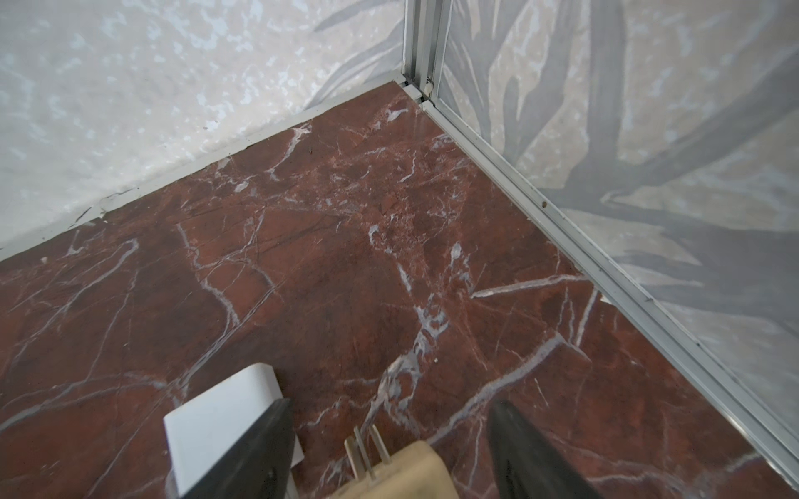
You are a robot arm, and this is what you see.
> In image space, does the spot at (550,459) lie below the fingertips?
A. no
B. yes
B.
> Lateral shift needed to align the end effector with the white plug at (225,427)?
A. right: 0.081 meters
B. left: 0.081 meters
B.
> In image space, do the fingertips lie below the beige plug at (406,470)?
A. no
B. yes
A.
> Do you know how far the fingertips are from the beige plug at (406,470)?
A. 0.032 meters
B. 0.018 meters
A.
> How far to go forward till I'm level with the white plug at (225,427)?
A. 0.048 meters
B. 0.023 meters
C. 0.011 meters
B.
